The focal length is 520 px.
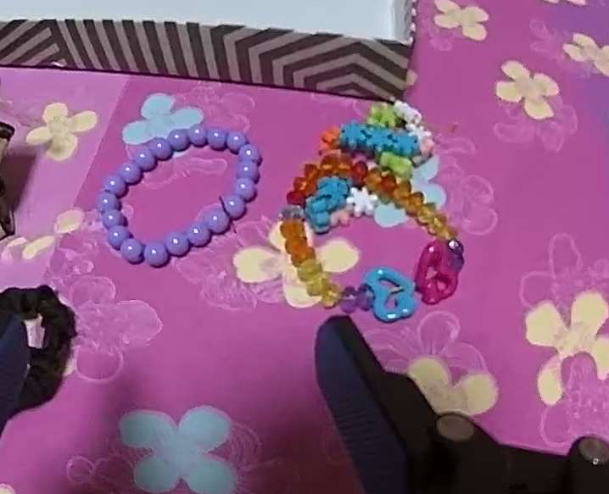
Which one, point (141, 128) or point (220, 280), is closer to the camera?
point (220, 280)

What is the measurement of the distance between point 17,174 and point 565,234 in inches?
9.96

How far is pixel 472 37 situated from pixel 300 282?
0.18 m

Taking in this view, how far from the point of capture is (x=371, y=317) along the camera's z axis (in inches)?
7.45

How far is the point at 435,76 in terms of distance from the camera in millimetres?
254

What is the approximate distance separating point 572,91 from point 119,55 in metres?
0.25

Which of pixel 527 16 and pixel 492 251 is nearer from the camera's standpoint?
pixel 492 251

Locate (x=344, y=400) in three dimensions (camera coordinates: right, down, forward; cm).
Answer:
(0.9, 3.2, 10.5)

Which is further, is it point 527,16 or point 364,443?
point 527,16

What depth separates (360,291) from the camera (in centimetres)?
19.1

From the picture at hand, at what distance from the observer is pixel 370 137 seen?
0.707 feet

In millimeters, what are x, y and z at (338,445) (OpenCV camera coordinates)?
(14, 66, 166)

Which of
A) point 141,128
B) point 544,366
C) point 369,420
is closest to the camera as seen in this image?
point 369,420

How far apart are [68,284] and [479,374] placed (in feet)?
0.53

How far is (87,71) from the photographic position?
0.827 feet

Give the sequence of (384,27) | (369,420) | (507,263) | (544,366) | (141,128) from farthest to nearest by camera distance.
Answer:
(384,27), (141,128), (507,263), (544,366), (369,420)

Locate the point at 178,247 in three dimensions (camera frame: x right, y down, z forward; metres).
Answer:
(-0.048, 0.000, 0.196)

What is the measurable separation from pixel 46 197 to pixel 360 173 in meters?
0.14

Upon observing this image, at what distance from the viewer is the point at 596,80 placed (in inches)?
10.21

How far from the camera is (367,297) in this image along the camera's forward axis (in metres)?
0.19

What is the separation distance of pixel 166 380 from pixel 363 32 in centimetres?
20.6

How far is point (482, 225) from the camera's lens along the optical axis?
0.690 feet

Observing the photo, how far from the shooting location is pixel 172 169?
8.69 inches
